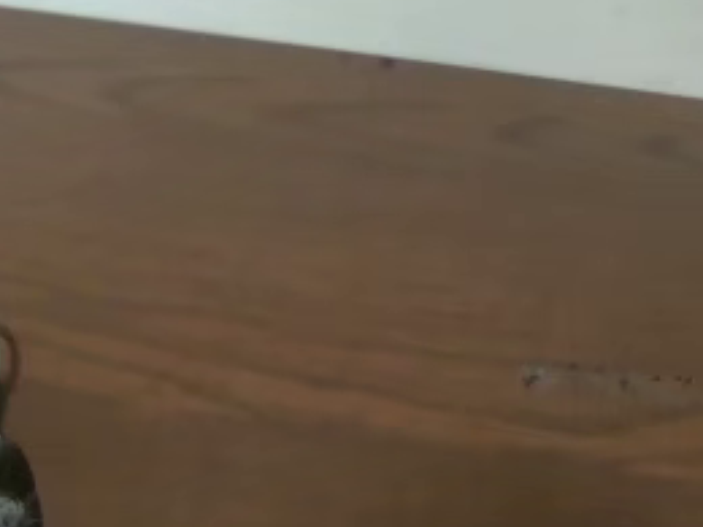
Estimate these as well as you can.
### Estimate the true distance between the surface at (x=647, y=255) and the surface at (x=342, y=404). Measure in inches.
Around 7.1 inches, point to point.

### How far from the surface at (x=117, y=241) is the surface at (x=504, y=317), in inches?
It's about 7.0 inches.

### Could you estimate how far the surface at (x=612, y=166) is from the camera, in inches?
Close to 19.1 inches.

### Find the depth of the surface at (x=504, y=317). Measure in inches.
The surface at (x=504, y=317) sits about 14.9 inches away.

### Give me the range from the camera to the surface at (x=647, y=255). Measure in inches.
It's 16.5 inches away.

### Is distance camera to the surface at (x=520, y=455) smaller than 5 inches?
No.

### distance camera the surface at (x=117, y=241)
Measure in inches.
16.2 inches.

